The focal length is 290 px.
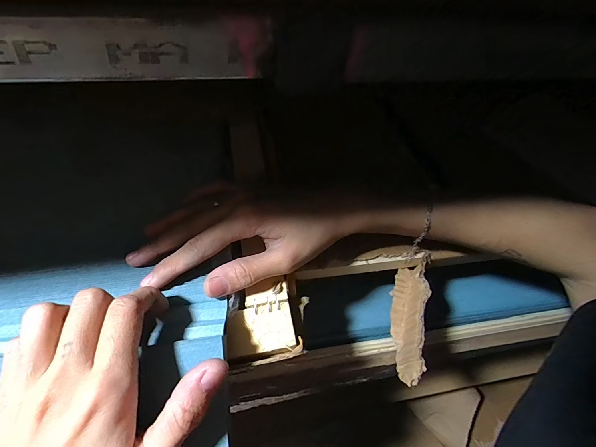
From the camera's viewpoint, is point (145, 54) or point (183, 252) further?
point (183, 252)

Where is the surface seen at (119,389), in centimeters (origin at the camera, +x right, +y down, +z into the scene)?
(-7.7, 7.2, 12.8)

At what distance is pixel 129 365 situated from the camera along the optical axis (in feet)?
0.442

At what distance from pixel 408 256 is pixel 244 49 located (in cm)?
21.4

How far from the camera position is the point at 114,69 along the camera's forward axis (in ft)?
0.408

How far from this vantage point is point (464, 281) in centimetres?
34.1

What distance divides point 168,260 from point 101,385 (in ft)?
0.263

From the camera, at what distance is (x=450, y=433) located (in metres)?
0.537

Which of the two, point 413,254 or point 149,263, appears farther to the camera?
point 413,254

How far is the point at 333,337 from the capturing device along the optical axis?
0.973ft

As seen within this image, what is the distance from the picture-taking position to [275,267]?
196 millimetres

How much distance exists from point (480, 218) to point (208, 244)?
8.01 inches

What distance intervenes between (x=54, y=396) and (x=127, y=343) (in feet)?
0.101

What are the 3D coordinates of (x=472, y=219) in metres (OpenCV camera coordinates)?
(0.135, -0.003, 0.228)

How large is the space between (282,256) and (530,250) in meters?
0.199

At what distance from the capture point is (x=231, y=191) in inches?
9.04

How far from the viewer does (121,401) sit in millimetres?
127

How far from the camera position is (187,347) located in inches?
6.37

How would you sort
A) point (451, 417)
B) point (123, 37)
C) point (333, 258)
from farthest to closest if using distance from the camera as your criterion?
point (451, 417) → point (333, 258) → point (123, 37)

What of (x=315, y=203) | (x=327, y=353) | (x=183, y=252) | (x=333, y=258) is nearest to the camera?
(x=183, y=252)

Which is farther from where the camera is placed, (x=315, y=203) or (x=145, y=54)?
(x=315, y=203)

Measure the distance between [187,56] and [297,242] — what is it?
12.2 cm

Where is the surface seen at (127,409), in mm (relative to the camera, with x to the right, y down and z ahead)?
(-75, 82, 129)
